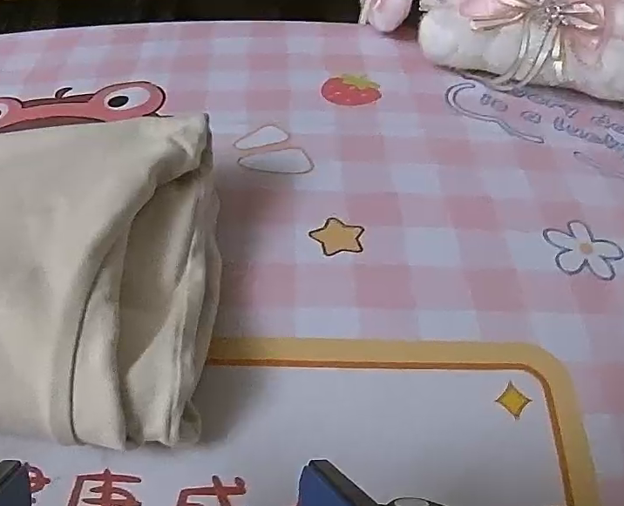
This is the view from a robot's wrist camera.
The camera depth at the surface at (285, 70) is 419 millimeters.
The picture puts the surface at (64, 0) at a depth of 512 millimeters.
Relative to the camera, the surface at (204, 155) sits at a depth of 276 millimeters.
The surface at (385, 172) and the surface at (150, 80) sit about 173 millimeters from each other.
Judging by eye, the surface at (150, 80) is 409 millimeters from the camera.
